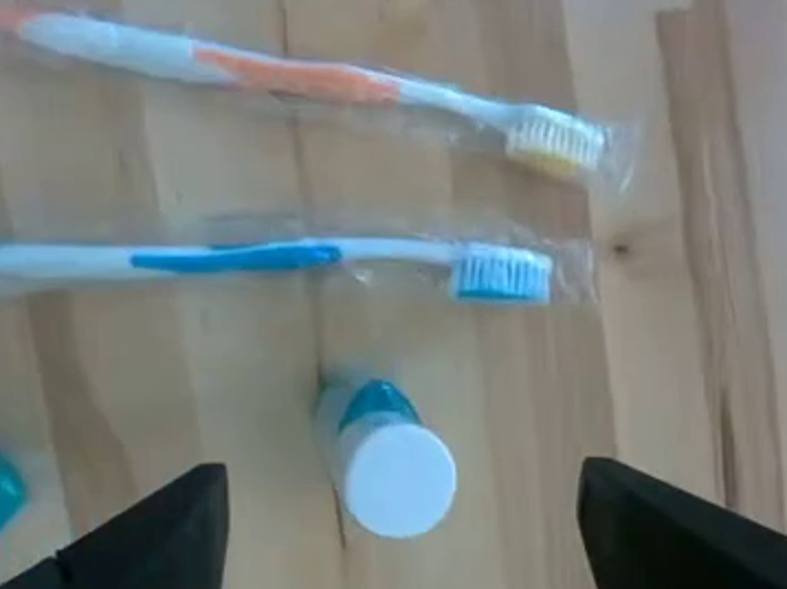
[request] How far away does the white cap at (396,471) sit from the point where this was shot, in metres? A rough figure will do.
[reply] 0.14 m
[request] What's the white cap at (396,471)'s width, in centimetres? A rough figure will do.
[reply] 2 cm
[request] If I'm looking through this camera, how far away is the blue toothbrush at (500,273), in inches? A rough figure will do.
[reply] 9 in
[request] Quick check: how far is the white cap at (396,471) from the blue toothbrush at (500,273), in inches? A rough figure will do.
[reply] 4 in
